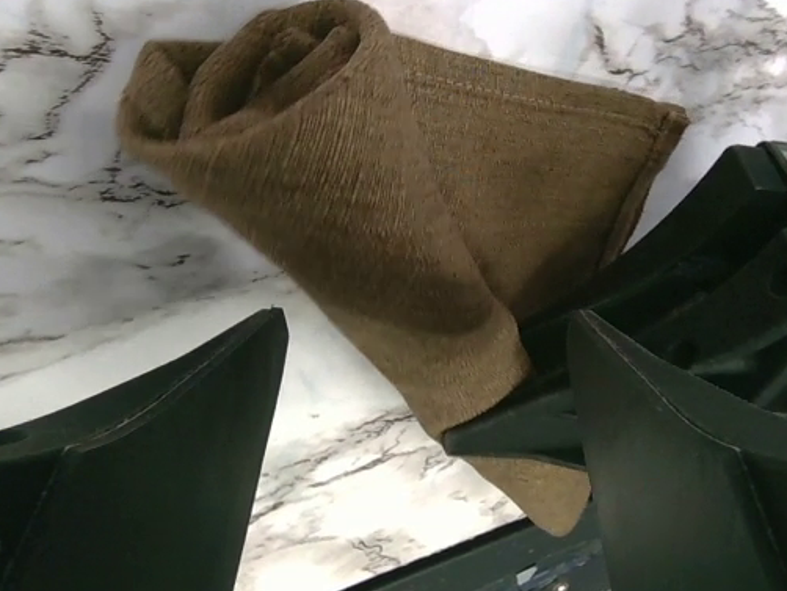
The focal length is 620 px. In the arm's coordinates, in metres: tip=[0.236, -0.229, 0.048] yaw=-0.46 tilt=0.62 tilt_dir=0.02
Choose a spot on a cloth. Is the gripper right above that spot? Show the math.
Cloth: pixel (529, 185)
Where the gripper would land: (413, 312)
Offset right in the image ≈ 0.057 m
Offset up in the image ≈ 0.006 m
Image right, in the arm's axes = (cos(yaw), sin(yaw)) = (cos(-0.46), sin(-0.46)) = (0.896, -0.444)
Image up, in the arm's axes = (-sin(yaw), cos(yaw)) = (0.444, 0.896)
Move = offset right · image right + offset up · image up = 0.057 · (0.896, -0.444) + 0.006 · (0.444, 0.896) = (0.054, -0.020) m
Goal = tip + move = (0.236, -0.229) + (0.054, -0.020) = (0.290, -0.249) m
Distance to move = √(0.054² + (-0.020)²) = 0.058 m
Lined up (within 0.02 m)? 0.058 ≥ 0.02, so no
